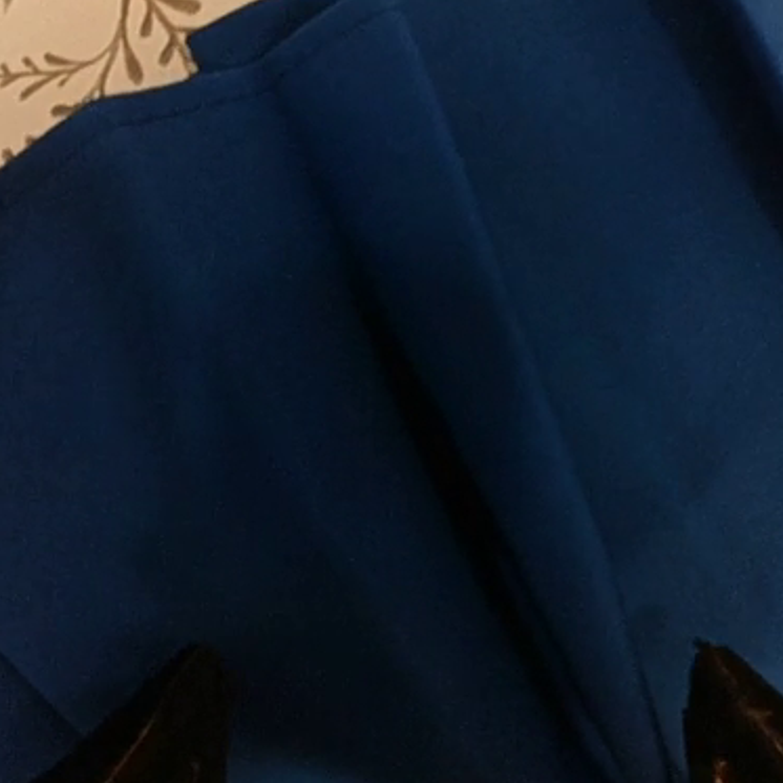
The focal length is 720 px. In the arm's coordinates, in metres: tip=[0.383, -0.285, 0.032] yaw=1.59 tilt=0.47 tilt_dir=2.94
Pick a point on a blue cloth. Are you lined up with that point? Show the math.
Blue cloth: at (555, 311)
Going straight down, the gripper lands at: (447, 648)
Offset right in the picture ≈ 0.017 m
Offset up in the picture ≈ 0.055 m
Picture right, in the arm's axes = (cos(yaw), sin(yaw)) = (cos(1.59), sin(1.59)) = (-0.019, 1.000)
Picture up, in the arm's axes = (-sin(yaw), cos(yaw)) = (-1.000, -0.019)
Move = offset right × picture right + offset up × picture up = 0.017 × (-0.019, 1.000) + 0.055 × (-1.000, -0.019) = (-0.055, 0.016) m
New position = tip + move = (0.383, -0.285) + (-0.055, 0.016) = (0.328, -0.269) m
Distance to move = √((-0.055)² + 0.016²) = 0.057 m
Lined up (within 0.02 m)? 0.057 ≥ 0.02, so no
